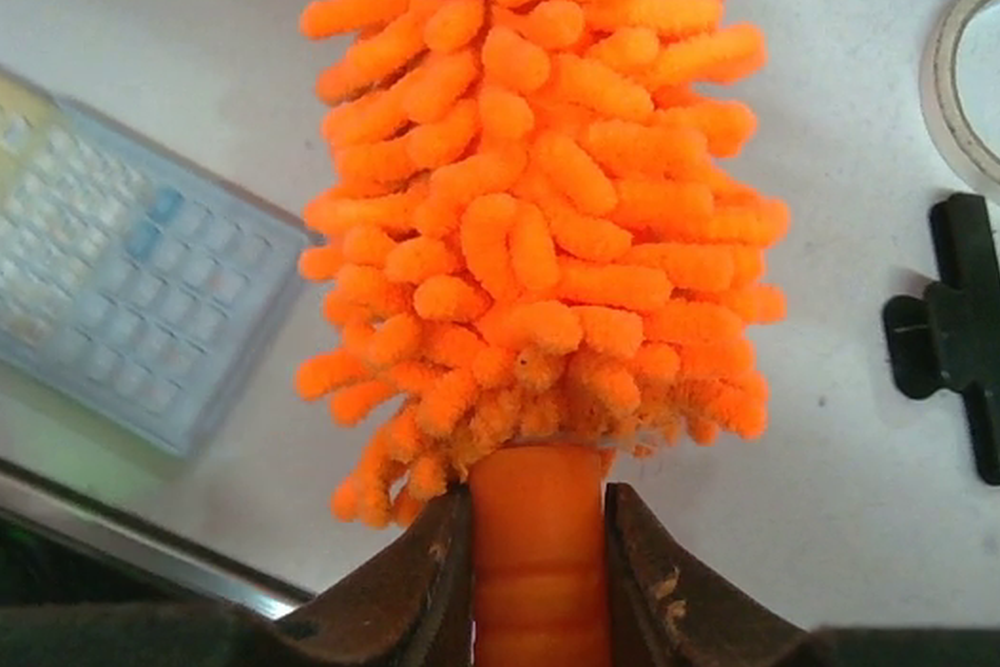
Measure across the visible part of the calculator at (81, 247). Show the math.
Real size ≈ 8.0 cm
Endpoints: (18, 368), (138, 139)
Size in the image = √((138 - 18)² + (368 - 139)²) = 259 px
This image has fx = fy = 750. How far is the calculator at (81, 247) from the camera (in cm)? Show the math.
Depth = focal length × real size / size in the image = 750 × 8.0 / 259 = 23.2 cm
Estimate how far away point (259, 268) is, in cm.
23.4
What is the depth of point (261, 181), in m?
0.253
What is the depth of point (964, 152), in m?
0.260
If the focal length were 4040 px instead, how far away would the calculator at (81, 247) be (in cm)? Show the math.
Depth = focal length × real size / size in the image = 4040 × 8.0 / 259 = 124.8 cm
